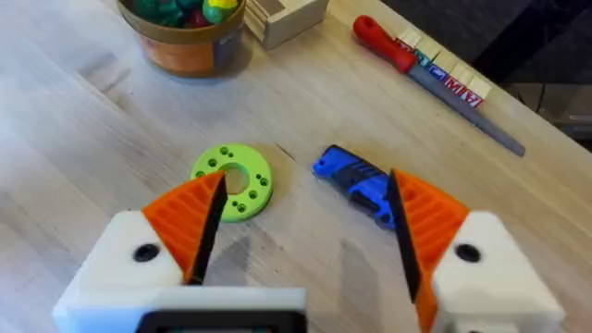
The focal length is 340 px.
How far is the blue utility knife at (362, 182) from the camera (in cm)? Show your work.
Physical size ~ 4.8 cm
Edge pixels: (350, 200), (375, 166)
Size in pixels = sqrt((375 - 350)**2 + (200 - 166)**2) = 42 px
Distance from the camera = focal length * physical size / size in pixels = 340 * 4.8 / 42 = 38.9 cm
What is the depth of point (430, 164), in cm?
44.9
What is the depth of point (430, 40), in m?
0.50
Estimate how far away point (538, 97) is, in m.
1.60
